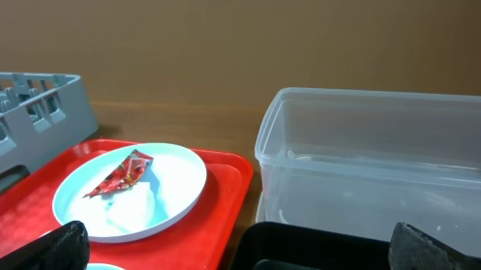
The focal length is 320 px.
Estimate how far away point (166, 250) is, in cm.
32.0
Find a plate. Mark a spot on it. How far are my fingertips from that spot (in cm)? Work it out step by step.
Where the fingertips would meet: pixel (238, 237), depth ≈ 9.5 cm
Plate: pixel (124, 216), depth ≈ 35.3 cm
Ahead = object depth − fingertip depth = 35.3 − 9.5 = 25.8 cm
Right of the fingertips ≈ -12.9 cm
Down from the fingertips ≈ 7.1 cm
Total distance = √(ahead² + right² + down²) = √(25.8² + (-12.9)² + 7.1²) = 29.7 cm
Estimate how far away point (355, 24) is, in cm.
53.5
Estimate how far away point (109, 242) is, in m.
0.32
